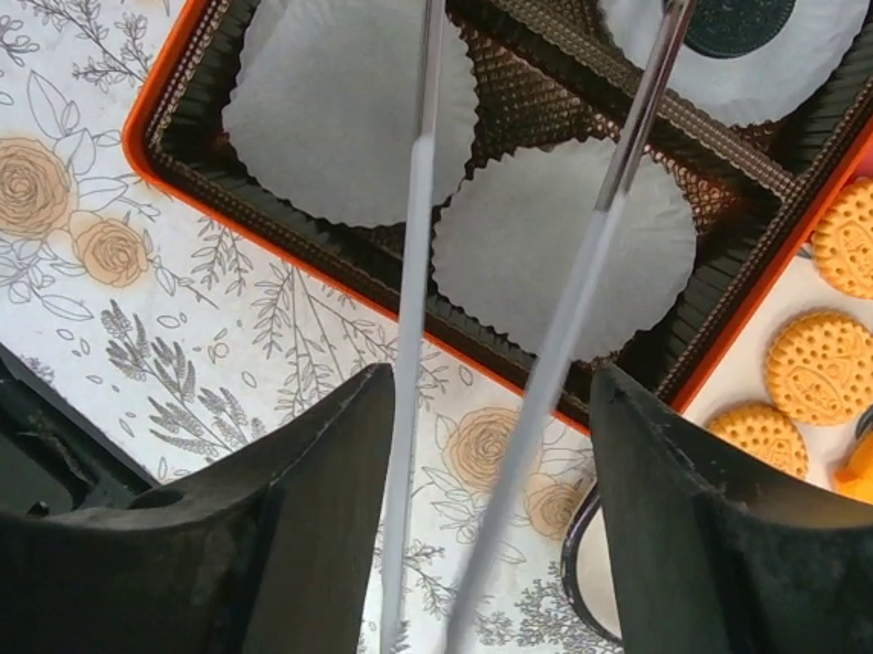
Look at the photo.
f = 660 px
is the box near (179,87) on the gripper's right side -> no
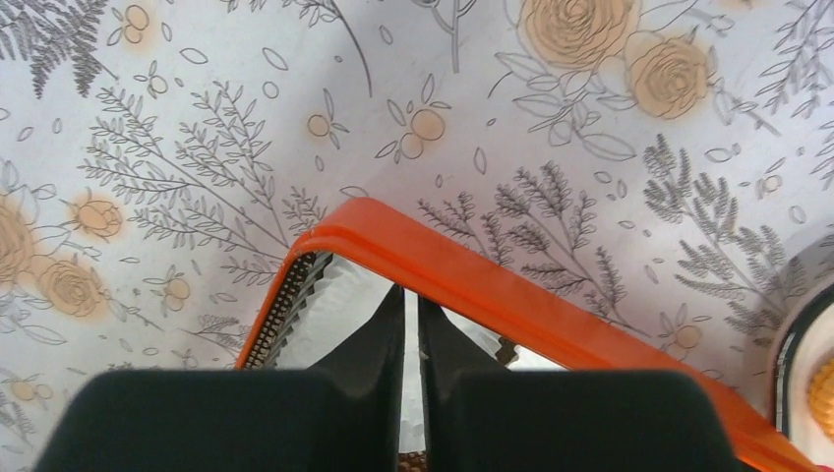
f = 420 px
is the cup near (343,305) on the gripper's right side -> no
